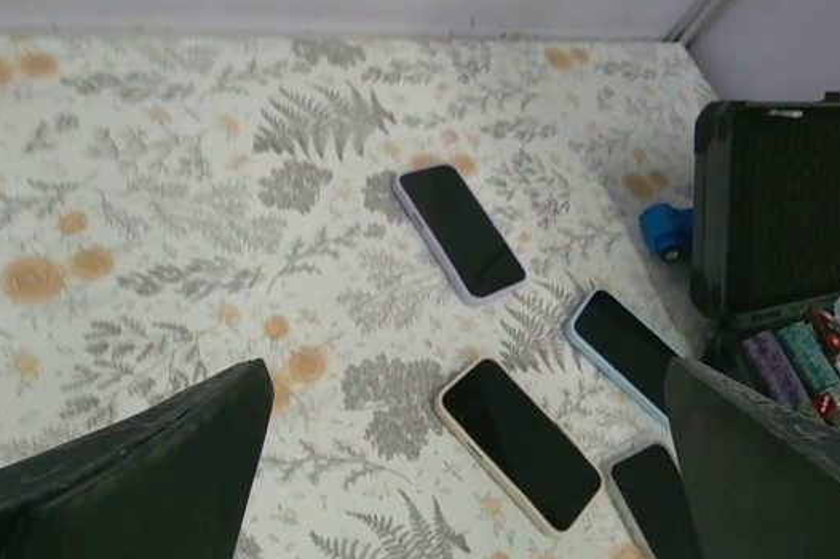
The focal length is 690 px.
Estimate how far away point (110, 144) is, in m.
0.57
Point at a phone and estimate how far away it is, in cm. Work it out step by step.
Pixel: (460, 237)
Edges: (417, 170), (500, 295)
Size in the image = √((500 - 417)² + (295 - 170)²) = 150 px
Real size ≈ 14.8 cm
Distance from the camera = focal length · real size / size in the image = 690 · 14.8 / 150 = 68.1 cm
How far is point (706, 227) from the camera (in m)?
0.66
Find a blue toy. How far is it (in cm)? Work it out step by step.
Pixel: (668, 222)
Edges: (665, 205), (665, 259)
Size in the image = 259 - 205 = 54 px
Real size ≈ 6.0 cm
Distance from the camera = focal length · real size / size in the image = 690 · 6.0 / 54 = 76.7 cm
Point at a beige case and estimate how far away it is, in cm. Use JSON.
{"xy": [460, 433], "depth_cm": 55.0}
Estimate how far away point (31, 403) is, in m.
0.45
